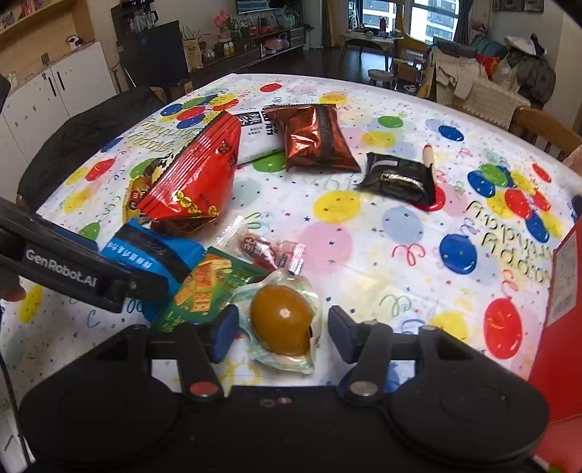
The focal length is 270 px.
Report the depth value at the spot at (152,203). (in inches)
Around 6.6 inches
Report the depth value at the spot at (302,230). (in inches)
Around 8.7 inches
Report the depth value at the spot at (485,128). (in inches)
Around 13.6 inches
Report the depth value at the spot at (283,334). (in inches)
Around 5.2 inches
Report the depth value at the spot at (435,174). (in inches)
Around 10.3 inches
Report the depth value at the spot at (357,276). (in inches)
Around 7.5 inches
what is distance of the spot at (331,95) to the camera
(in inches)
Around 16.0 inches
